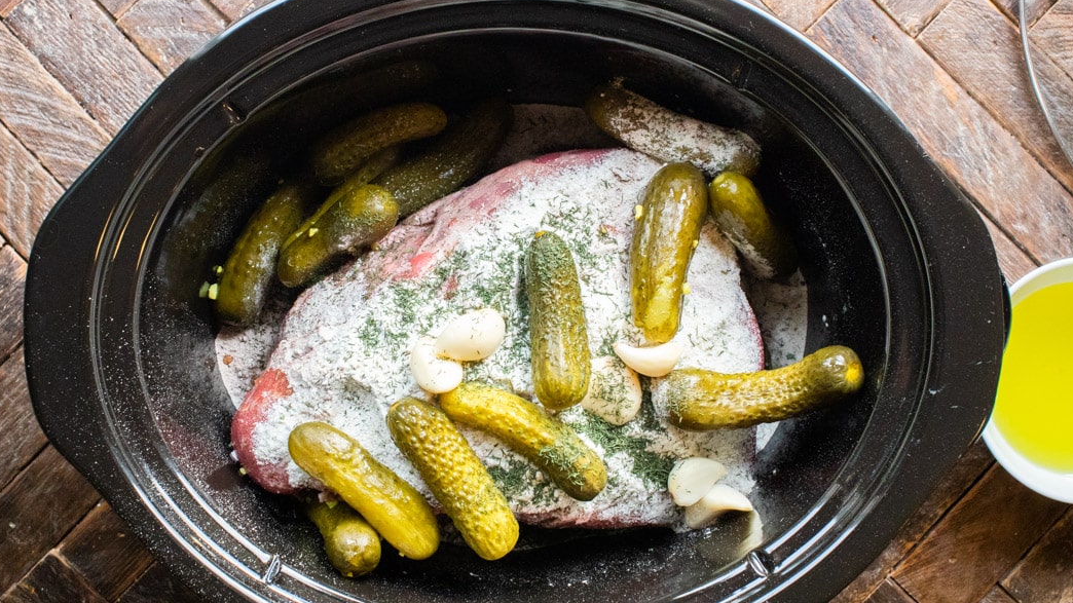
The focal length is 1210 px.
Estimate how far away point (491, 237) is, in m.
0.480
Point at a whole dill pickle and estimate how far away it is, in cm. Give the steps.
Location: (760, 390)
Edge pixels: (664, 408), (863, 373)
Size in pixels = √((863 - 664)² + (408 - 373)²) = 202 px
True size ≈ 7.7 cm
Depth = focal length · true size / size in pixels = 1210 · 7.7 / 202 = 46.1 cm
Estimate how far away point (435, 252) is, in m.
0.482
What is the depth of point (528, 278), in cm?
46.6
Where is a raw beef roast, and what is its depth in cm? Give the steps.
Location: (487, 271)
Edge pixels: (254, 382), (746, 304)
Size in pixels = √((746 - 254)² + (382 - 304)²) = 498 px
True size ≈ 19.9 cm
Depth = focal length · true size / size in pixels = 1210 · 19.9 / 498 = 48.4 cm
